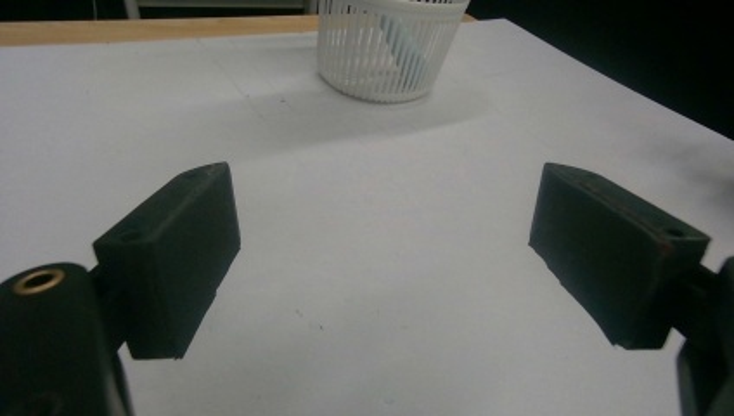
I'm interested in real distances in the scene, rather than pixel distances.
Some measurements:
| d(point column 270, row 385, point column 71, row 234) | 5.2 inches |
| viewer distance to point column 118, row 273 | 2.6 inches |
| distance between point column 244, row 371 and point column 118, row 273 | 4.7 inches |
| depth gap point column 437, row 248 vs point column 270, row 385 | 3.1 inches |
| point column 374, row 97 distance to camera | 14.0 inches |
| lens-to-point column 450, row 103 distance | 15.7 inches |
| line length point column 374, row 97 to point column 450, row 103 | 3.7 inches |
| lens-to-point column 71, row 234 distance | 7.7 inches |
